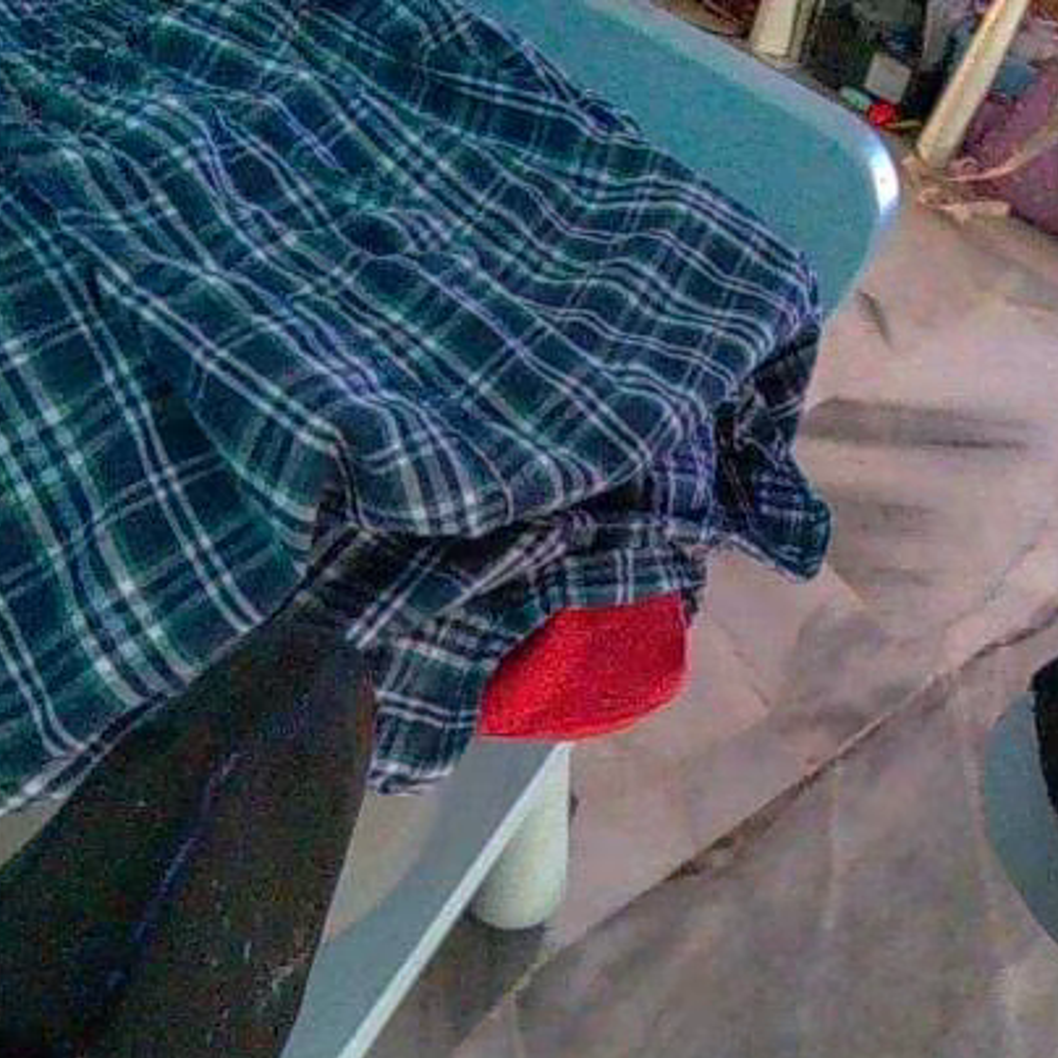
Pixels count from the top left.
[request] Quick one: depth of the red garment?
[reply] 9.3 in
[request] Range to the plaid cloth?
[reply] 7.4 in
[request] How long is the red garment, as best you can tell?
[reply] 1.8 in
